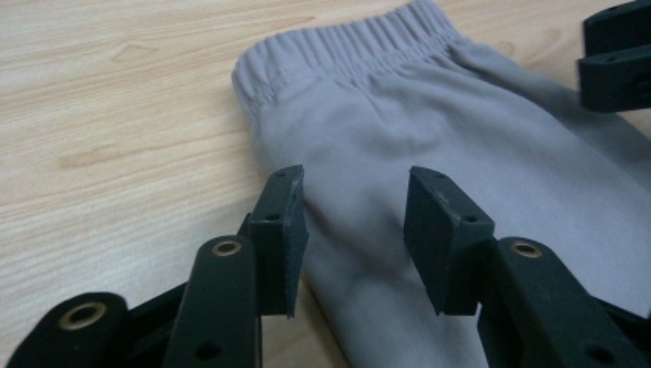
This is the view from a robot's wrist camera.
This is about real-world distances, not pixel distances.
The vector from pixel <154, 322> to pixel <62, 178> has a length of 0.101 metres.
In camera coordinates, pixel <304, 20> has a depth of 0.202 metres.
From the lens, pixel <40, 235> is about 0.118 metres away.
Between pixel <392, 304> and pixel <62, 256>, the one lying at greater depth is pixel <62, 256>.
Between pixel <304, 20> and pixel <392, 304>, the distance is 0.176 metres.
